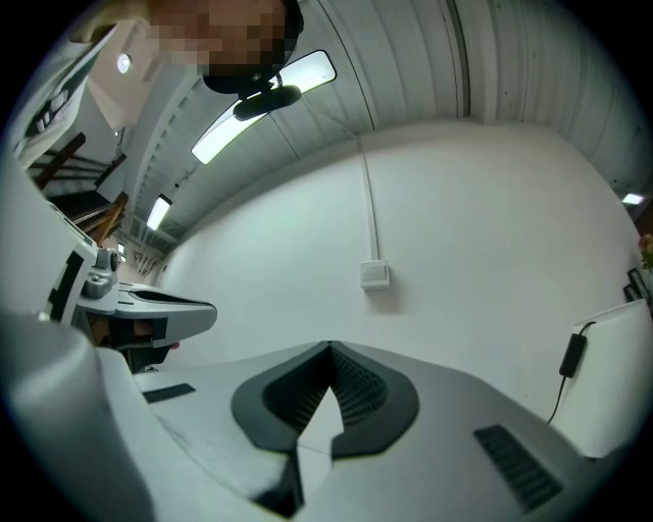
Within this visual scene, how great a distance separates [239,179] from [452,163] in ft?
5.902

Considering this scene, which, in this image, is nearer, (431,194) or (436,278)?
(436,278)

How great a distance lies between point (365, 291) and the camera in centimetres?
45.2

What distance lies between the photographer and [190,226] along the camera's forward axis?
2.123 meters

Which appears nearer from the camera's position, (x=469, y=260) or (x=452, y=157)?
(x=469, y=260)

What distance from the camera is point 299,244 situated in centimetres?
68.3

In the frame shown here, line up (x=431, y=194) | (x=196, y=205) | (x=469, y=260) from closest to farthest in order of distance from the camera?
(x=469, y=260) < (x=431, y=194) < (x=196, y=205)

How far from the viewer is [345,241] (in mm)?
571

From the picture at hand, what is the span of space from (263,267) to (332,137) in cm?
101.2

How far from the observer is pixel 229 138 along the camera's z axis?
78.0cm

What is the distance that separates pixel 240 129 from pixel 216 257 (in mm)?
933

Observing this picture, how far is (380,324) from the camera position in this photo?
39.1 centimetres

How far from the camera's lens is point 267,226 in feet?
2.884

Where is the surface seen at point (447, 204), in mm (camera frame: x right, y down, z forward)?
(413, -192, 437)

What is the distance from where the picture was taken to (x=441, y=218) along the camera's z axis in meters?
0.428

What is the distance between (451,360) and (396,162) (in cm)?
81.2

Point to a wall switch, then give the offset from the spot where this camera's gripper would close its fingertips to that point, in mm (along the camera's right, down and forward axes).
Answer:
(374,273), offset (140, -14, 317)

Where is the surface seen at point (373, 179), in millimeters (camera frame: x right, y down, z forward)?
(213, -370, 651)
